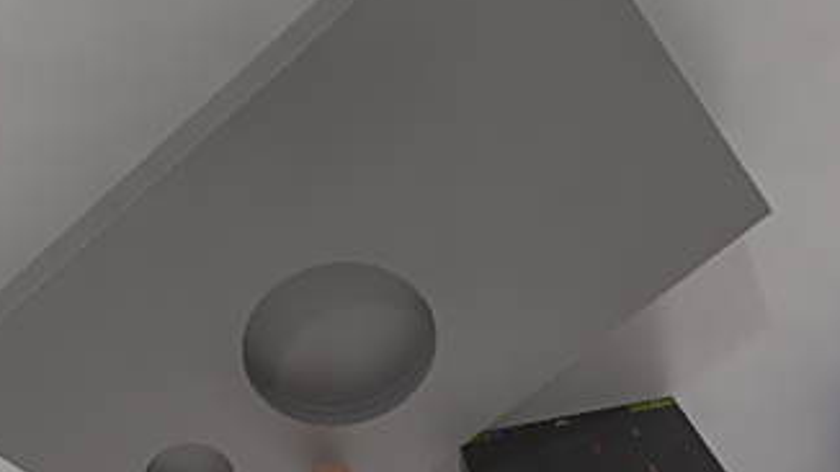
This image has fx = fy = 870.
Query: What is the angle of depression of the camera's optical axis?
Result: 62 degrees
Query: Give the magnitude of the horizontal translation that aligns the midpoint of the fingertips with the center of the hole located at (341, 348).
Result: 0.01 m
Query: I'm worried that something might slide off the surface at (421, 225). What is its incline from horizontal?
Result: 0 degrees
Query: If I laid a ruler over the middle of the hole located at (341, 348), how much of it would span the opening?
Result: 0.04 m
